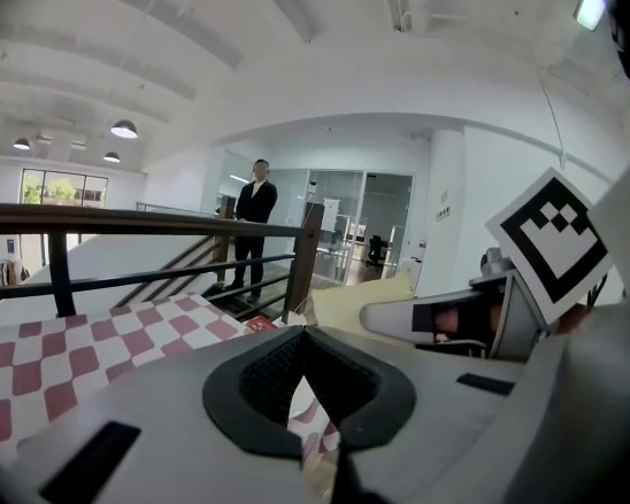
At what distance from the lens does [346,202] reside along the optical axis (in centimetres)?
341.1

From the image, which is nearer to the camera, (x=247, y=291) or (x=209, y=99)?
(x=247, y=291)

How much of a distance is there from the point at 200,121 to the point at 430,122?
3.679 m

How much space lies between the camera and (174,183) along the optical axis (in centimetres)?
319.2

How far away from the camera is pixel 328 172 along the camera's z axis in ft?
11.546

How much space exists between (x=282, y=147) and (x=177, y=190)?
272.6cm

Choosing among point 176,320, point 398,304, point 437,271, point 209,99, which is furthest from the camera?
point 209,99

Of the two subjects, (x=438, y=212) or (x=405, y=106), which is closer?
(x=405, y=106)

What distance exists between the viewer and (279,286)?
268.7 centimetres

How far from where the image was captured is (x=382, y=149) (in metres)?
2.936

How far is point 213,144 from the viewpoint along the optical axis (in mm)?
2298

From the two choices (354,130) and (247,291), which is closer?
(247,291)

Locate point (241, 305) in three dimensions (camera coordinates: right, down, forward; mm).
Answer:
(-873, 662, 1945)

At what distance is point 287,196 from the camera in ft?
13.044

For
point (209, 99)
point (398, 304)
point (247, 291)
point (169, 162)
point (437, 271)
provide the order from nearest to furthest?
point (398, 304) → point (247, 291) → point (437, 271) → point (209, 99) → point (169, 162)

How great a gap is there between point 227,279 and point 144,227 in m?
2.130

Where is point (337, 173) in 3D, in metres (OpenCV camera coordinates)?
(0.486, -1.641, 3.438)

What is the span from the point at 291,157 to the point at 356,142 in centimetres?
157.2

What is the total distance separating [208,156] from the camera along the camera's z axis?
2594mm

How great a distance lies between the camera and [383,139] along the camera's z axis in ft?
9.475

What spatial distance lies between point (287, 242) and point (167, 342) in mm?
3408

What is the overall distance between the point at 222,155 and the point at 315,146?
2.008 m

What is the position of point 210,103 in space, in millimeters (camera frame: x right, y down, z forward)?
(-1899, -2769, 2261)
